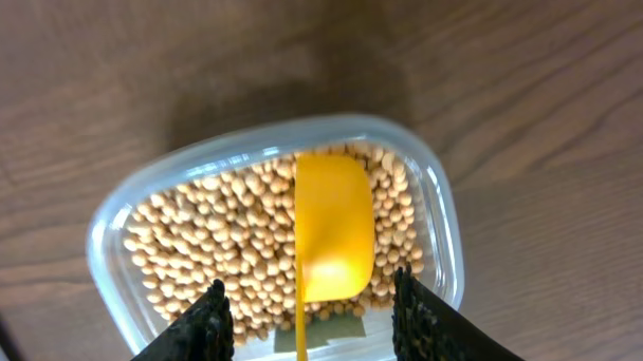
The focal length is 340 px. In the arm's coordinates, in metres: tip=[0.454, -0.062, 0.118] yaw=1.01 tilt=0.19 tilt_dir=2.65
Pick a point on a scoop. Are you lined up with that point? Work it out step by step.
Scoop: pixel (333, 196)
Where the gripper would land: (302, 260)
Error right in the picture: about 0.012 m
Error up in the picture: about 0.023 m
Picture right, in the arm's axes = (cos(yaw), sin(yaw)) = (cos(1.01), sin(1.01)) = (0.532, 0.847)
Picture up, in the arm's axes = (-sin(yaw), cos(yaw)) = (-0.847, 0.532)
Move = error right * picture right + error up * picture up = 0.012 * (0.532, 0.847) + 0.023 * (-0.847, 0.532) = (-0.013, 0.022) m
Goal = tip + move = (0.454, -0.062) + (-0.013, 0.022) = (0.441, -0.040) m
Length of the move = sqrt((-0.013)^2 + 0.022^2) = 0.026 m
Lined up (within 0.02 m)? 0.026 >= 0.02, so no
